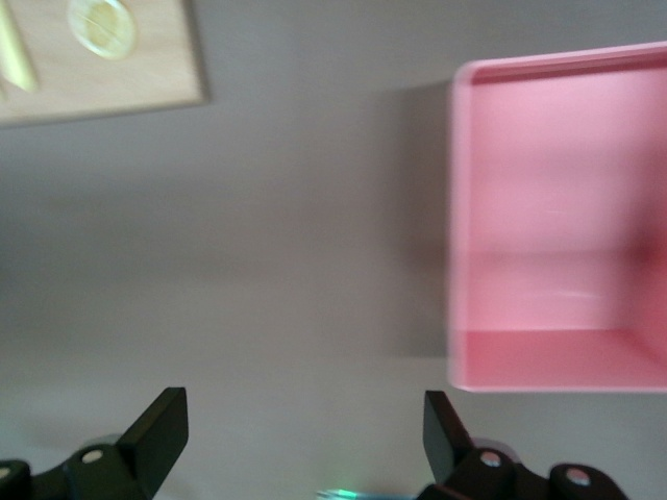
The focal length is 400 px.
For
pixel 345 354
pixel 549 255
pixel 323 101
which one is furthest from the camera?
pixel 345 354

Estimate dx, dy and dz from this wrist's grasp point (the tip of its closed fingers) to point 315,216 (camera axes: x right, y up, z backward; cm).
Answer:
(-1.4, 10.2, -31.8)

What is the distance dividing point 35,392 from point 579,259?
821 mm

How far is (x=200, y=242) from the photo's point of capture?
512 mm

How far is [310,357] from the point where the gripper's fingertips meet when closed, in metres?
0.406

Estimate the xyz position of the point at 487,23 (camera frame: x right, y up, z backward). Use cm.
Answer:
(14.7, 22.2, -38.8)

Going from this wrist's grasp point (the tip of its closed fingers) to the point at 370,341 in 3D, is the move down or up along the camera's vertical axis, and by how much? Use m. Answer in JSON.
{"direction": "down", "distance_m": 0.059}

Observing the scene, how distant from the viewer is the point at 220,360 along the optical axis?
57.9 cm

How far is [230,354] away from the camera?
57.3 cm

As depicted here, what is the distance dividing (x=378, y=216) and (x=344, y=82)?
0.151 m

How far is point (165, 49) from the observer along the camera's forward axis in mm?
418

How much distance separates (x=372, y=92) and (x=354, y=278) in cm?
21.9

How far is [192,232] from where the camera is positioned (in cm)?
50.9

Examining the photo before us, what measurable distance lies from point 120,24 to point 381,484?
711mm

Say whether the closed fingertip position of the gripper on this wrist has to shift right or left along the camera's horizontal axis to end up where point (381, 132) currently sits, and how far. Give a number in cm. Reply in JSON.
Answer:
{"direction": "right", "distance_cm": 6.0}

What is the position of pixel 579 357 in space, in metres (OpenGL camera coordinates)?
(0.274, -0.119, -0.449)

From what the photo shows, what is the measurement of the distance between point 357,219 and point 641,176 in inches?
12.02

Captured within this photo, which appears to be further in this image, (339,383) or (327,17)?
(339,383)

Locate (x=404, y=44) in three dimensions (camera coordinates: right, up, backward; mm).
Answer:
(69, 209, -403)

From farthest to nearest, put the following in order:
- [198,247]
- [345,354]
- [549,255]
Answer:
[345,354]
[198,247]
[549,255]

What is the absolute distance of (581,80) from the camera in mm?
396

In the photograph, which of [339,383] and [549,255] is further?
[339,383]

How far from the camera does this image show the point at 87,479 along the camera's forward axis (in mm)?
96

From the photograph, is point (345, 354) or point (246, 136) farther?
point (345, 354)

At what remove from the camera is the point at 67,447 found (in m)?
0.691

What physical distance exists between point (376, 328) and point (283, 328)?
12.5cm

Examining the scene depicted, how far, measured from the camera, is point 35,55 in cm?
43.4
